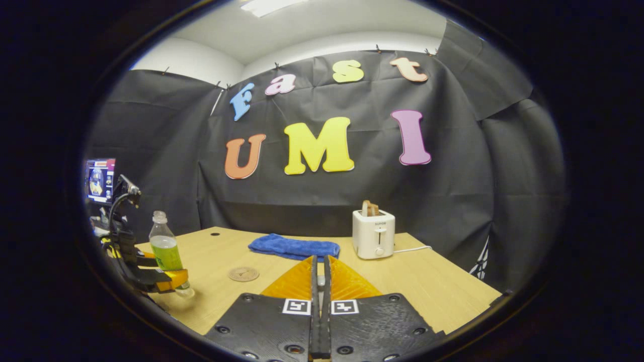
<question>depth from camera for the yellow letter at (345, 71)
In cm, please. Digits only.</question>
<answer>82.2</answer>
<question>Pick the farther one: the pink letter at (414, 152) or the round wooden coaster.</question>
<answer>pink letter</answer>
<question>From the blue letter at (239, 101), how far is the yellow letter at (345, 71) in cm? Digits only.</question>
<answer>89.7</answer>
